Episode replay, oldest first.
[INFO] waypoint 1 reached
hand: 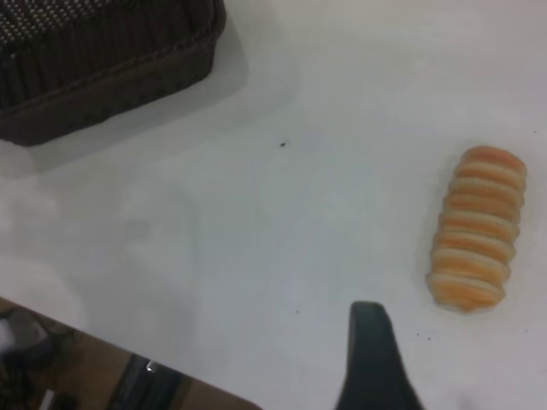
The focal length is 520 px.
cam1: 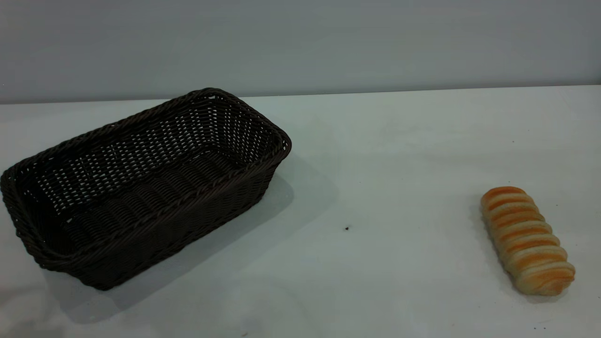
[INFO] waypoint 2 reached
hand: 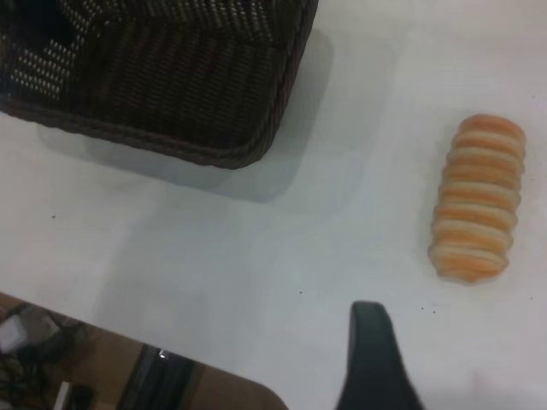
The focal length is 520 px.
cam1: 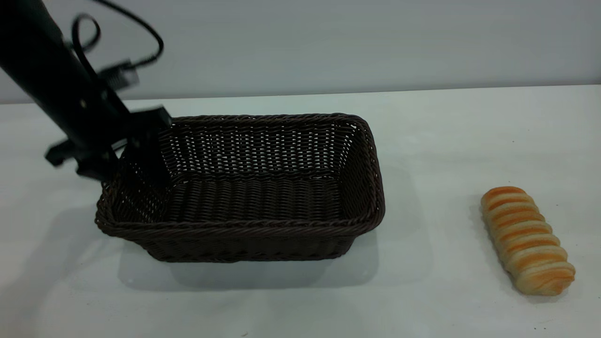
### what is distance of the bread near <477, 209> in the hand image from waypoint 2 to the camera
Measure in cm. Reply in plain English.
I'd estimate 42.6 centimetres.

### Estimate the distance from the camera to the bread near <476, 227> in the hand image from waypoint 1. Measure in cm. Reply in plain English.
It's roughly 43.5 centimetres from the lens.

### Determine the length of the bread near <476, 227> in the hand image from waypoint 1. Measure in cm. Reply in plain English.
Best guess, 14.6 centimetres.

